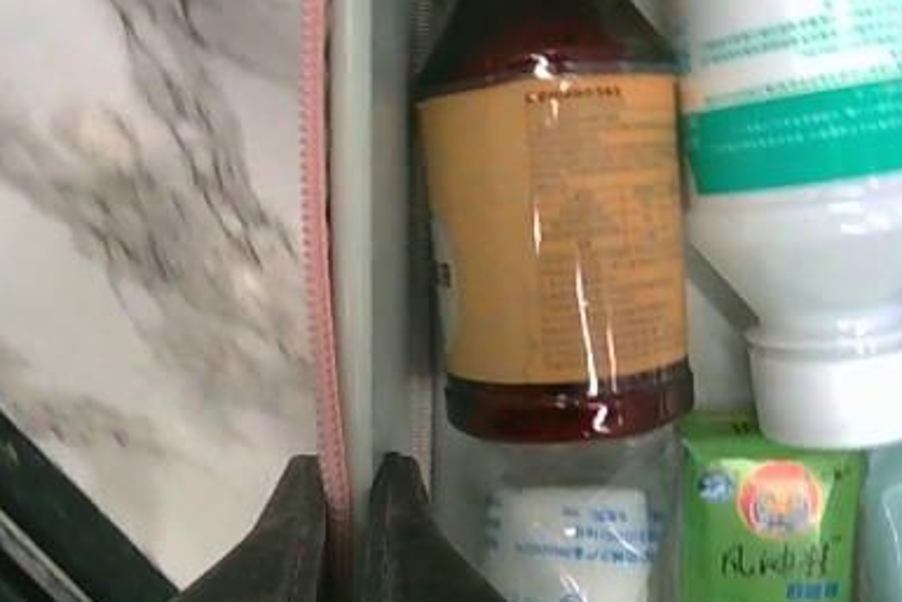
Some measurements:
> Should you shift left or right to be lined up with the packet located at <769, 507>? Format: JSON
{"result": "right"}
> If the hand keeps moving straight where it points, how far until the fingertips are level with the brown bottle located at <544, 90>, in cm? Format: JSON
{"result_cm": 4.1}
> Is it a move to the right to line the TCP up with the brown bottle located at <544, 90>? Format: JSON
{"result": true}
